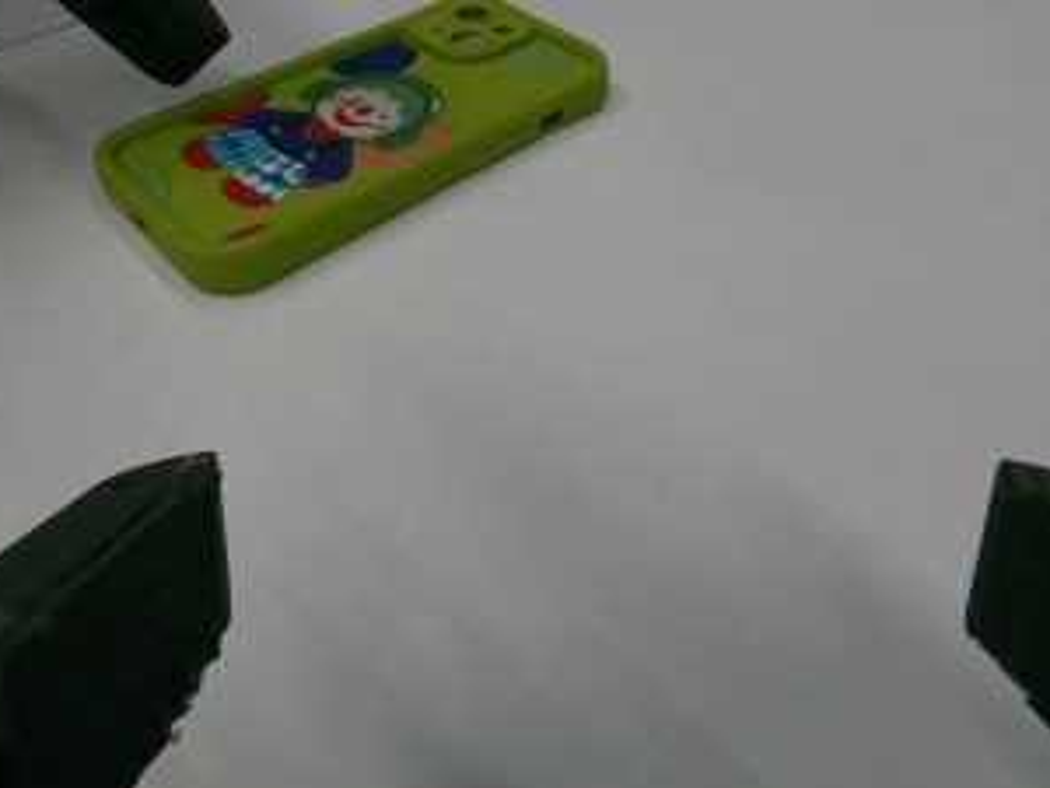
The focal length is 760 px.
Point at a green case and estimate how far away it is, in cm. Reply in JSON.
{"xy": [267, 169], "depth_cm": 21.3}
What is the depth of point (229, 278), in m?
0.192
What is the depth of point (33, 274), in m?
0.203
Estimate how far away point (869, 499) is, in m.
0.159
